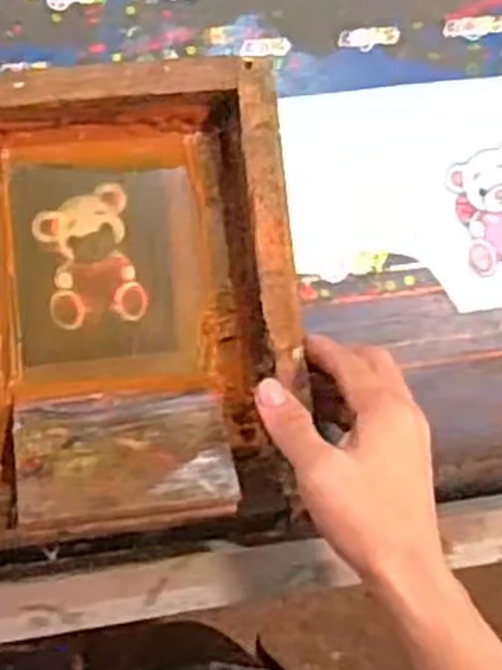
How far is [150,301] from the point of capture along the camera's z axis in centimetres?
55.9

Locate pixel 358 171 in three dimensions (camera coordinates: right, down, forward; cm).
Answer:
(7.0, -10.9, 58.7)

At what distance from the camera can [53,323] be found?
1.794ft

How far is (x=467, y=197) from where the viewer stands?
0.60 meters

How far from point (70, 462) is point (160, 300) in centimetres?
12.2

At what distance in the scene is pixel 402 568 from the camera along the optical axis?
450 millimetres

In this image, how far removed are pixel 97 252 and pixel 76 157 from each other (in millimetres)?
64

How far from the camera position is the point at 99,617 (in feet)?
1.81

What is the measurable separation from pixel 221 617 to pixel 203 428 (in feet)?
3.56

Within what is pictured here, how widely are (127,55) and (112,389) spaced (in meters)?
0.22

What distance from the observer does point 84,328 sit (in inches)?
21.68

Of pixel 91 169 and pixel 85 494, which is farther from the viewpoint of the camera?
pixel 91 169

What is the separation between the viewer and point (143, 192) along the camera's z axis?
1.846 feet

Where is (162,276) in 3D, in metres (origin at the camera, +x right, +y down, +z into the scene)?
(-0.057, -0.038, 0.562)

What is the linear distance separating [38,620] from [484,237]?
1.214 feet

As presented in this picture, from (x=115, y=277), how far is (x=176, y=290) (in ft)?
0.13

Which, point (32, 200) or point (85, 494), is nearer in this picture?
point (85, 494)

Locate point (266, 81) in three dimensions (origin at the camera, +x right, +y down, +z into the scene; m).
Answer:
(0.010, -0.156, 0.534)

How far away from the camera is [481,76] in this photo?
609 millimetres

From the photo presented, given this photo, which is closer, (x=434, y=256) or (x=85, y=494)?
(x=85, y=494)

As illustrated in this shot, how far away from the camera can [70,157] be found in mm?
553
